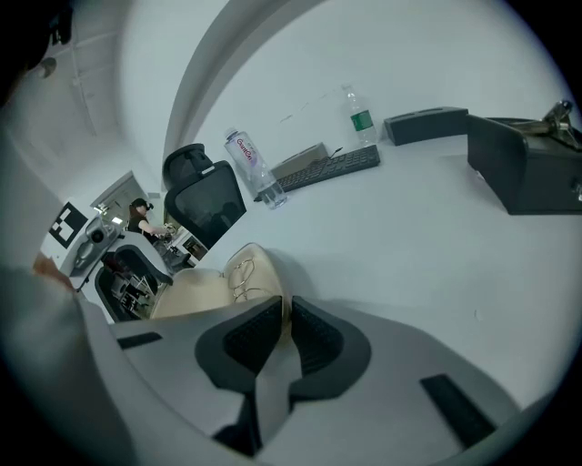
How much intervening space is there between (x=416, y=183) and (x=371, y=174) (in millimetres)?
100

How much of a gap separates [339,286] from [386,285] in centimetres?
4.2

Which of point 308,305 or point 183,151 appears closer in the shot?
point 308,305

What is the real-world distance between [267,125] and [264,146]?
0.113 metres

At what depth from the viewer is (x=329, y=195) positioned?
26.9cm

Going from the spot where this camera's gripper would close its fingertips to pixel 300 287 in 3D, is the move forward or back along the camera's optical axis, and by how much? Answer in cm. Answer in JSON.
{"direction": "forward", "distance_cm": 3.9}

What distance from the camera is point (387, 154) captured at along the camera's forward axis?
0.278 metres

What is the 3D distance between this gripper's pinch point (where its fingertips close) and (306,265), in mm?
64

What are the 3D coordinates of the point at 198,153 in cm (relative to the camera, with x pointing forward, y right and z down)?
(55.6, -46.3, -38.4)

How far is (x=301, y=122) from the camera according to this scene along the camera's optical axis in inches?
19.25

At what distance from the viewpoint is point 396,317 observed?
0.076m

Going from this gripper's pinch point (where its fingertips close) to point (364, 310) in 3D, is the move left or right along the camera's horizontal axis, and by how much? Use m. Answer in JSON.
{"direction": "right", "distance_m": 0.065}

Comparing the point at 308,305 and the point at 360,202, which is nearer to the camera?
the point at 308,305

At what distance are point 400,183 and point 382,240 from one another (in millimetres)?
125

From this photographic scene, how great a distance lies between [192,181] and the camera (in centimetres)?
53.2

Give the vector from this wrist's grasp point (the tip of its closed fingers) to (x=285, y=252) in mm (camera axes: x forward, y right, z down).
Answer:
(98, -1, -20)

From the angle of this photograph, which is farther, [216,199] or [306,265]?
[216,199]

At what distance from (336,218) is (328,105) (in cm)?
49.5

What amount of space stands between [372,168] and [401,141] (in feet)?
0.534

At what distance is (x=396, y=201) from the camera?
0.159 meters

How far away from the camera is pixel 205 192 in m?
0.617

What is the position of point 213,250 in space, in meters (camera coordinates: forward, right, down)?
(0.384, -0.239, 0.062)

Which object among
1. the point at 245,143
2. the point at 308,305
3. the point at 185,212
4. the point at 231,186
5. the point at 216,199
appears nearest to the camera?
the point at 308,305

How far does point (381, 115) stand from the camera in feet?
1.123

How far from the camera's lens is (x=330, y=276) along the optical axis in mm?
136

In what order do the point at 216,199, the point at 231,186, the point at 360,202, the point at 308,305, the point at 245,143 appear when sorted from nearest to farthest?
the point at 308,305 < the point at 360,202 < the point at 245,143 < the point at 216,199 < the point at 231,186

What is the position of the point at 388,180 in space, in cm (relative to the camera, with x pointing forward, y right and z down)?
(20.2, 16.8, -8.6)
